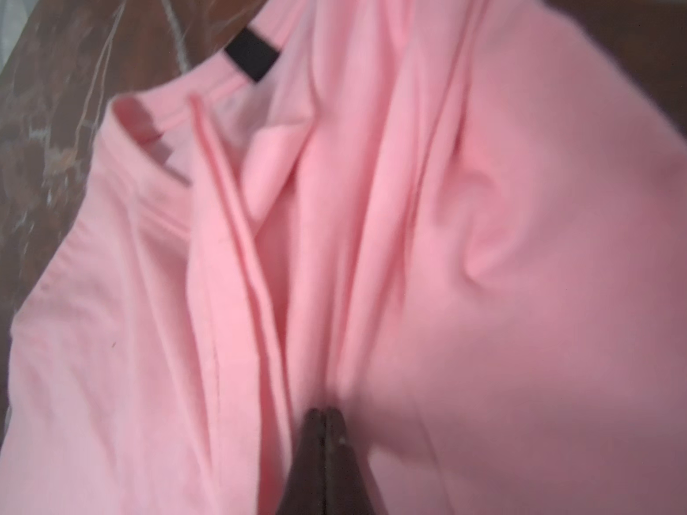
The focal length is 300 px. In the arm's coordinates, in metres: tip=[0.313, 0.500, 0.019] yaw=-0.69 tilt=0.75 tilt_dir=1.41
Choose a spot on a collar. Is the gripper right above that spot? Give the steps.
Collar: pixel (164, 118)
Where the gripper would land: (316, 422)
Gap right in the picture ≈ -0.081 m
Gap up in the picture ≈ 0.119 m
Picture right, in the arm's axes = (cos(yaw), sin(yaw)) = (cos(-0.69), sin(-0.69)) = (0.771, -0.637)
Picture up, in the arm's axes = (-sin(yaw), cos(yaw)) = (0.637, 0.771)
Move = gap right × picture right + gap up × picture up = -0.081 × (0.771, -0.637) + 0.119 × (0.637, 0.771) = (0.013, 0.143) m
New position = tip + move = (0.313, 0.500) + (0.013, 0.143) = (0.326, 0.643) m
Distance to move = √(0.013² + 0.143²) = 0.144 m
Lined up (within 0.02 m)? 0.144 ≥ 0.02, so no
